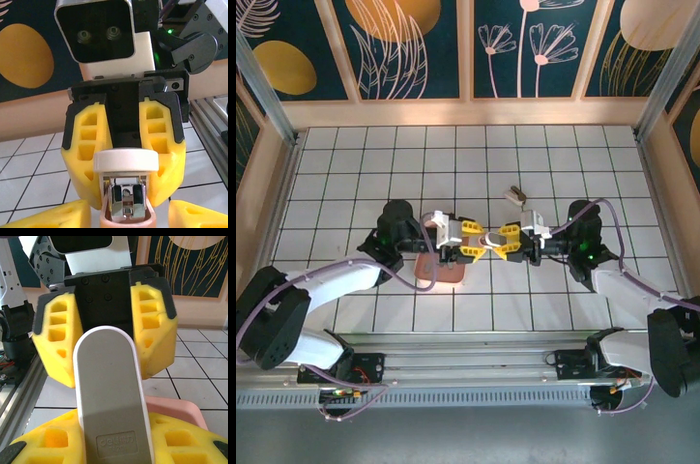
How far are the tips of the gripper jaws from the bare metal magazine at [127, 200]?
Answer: 1.2 cm
